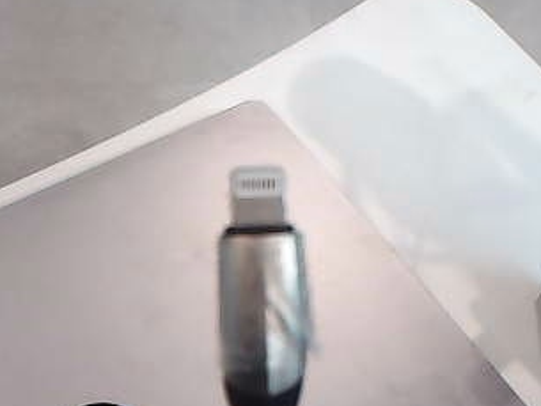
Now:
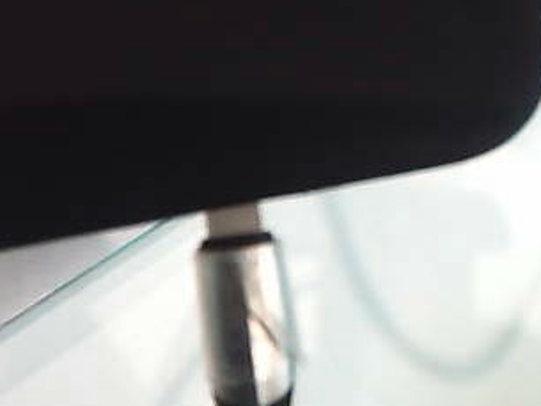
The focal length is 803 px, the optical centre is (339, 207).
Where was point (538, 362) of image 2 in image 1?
out of view
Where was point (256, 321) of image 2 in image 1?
moved
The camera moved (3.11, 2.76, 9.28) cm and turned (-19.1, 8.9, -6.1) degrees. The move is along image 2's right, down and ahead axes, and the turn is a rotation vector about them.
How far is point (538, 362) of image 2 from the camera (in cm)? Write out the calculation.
In image 1: out of view, so can't triangulate
Estimated depth ≈ 32.1 cm
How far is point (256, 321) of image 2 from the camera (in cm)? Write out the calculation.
In image 1: it moved, so can't triangulate
Estimated depth ≈ 9.3 cm
